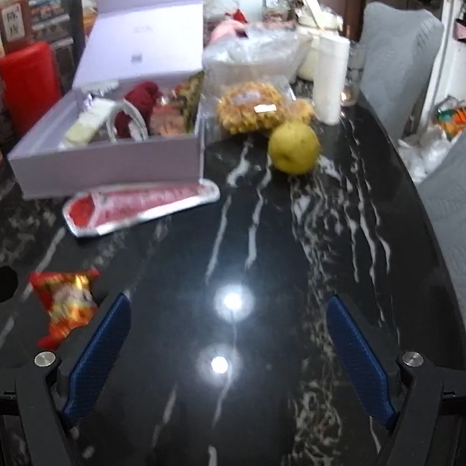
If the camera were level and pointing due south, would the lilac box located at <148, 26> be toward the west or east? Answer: east
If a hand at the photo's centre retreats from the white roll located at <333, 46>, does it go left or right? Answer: left
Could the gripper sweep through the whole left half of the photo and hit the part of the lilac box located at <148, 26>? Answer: yes
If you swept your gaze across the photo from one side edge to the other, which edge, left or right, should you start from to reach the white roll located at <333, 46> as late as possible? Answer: left
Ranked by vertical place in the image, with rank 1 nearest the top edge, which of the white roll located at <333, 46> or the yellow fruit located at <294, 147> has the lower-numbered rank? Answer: the white roll
